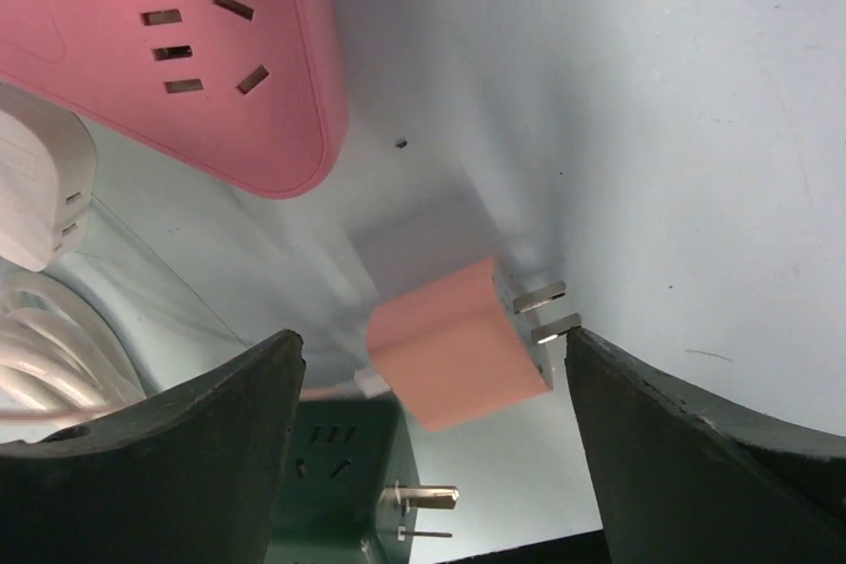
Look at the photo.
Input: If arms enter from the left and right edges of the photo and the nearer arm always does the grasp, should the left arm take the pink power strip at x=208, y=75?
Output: Yes
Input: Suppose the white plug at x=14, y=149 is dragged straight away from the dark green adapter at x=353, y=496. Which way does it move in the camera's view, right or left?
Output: Left
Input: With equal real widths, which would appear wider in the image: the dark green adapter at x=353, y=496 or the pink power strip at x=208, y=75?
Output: The pink power strip
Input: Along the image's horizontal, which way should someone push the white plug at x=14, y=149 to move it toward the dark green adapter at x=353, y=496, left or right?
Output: Right
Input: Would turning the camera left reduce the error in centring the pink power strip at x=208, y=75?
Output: Yes
